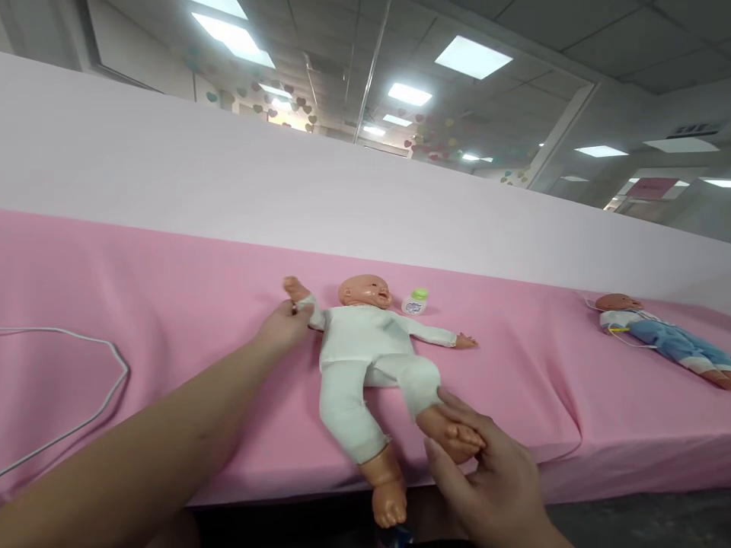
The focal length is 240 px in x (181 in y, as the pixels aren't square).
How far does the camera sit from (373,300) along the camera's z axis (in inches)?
20.27

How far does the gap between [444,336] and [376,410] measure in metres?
0.23

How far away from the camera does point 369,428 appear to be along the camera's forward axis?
287 millimetres

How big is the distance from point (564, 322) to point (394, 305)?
1.983ft

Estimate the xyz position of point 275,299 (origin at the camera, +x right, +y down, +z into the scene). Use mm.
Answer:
(-210, 79, 585)

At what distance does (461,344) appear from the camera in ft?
1.71

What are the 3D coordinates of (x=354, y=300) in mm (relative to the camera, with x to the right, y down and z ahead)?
(-22, 75, 523)

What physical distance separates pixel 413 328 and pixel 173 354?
41.0 centimetres

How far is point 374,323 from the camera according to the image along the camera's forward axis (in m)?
0.46

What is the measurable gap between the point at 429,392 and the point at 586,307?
3.648 ft

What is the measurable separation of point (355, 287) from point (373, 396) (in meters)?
0.27

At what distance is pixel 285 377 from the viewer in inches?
14.32

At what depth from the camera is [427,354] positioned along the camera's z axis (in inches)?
19.42

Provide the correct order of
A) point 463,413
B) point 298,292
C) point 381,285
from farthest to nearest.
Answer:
point 381,285
point 298,292
point 463,413

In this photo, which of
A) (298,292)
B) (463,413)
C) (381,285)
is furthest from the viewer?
(381,285)

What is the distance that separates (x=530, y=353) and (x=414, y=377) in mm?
416

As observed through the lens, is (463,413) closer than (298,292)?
Yes

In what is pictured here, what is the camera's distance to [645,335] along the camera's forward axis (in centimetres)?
77.7

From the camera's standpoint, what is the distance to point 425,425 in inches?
10.13

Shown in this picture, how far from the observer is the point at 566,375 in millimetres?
502

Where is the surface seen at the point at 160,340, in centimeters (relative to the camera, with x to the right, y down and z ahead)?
(-33.7, 14.5, 42.2)
